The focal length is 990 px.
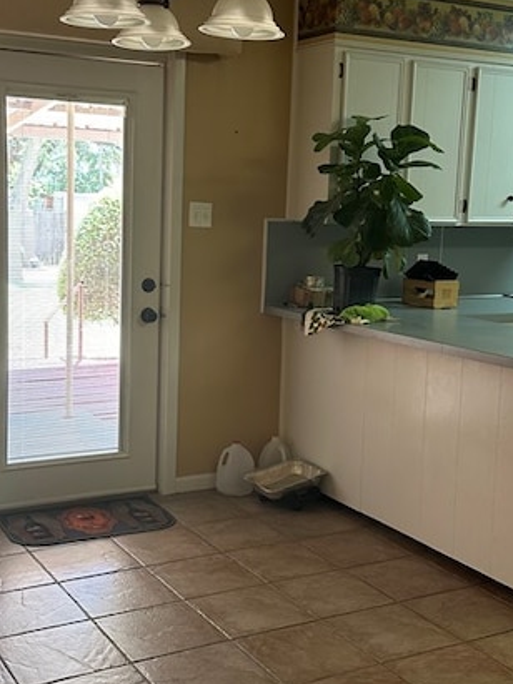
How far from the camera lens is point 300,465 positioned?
4786 millimetres

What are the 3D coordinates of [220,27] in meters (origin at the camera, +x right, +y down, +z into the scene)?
(-0.09, -0.81, 2.52)

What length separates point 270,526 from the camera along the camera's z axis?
4.42 meters

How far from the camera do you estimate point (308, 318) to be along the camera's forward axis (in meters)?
4.47

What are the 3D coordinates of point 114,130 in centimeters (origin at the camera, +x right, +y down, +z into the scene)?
(-64, -95, 440)

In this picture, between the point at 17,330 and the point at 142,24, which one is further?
the point at 17,330

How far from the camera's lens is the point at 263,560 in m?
4.02

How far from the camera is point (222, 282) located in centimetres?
476

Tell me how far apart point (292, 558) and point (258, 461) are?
3.23 feet

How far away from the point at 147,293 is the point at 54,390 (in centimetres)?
62

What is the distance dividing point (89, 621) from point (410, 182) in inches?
101

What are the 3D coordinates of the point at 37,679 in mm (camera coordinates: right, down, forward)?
(-662, 1020, 3003)

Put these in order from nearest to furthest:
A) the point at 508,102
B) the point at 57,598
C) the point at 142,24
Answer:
1. the point at 142,24
2. the point at 57,598
3. the point at 508,102

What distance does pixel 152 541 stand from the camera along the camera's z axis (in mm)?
4174

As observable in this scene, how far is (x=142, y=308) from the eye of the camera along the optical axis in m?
4.60

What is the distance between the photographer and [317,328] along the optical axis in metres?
4.41

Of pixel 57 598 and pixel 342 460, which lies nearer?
pixel 57 598

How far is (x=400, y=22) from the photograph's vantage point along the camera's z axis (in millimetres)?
4629

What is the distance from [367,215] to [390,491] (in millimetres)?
1193

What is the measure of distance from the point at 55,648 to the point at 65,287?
172 centimetres

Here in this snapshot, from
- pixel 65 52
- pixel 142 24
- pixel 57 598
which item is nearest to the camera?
pixel 142 24

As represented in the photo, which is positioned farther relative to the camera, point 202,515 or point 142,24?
point 202,515

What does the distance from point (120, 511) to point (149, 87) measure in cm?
193
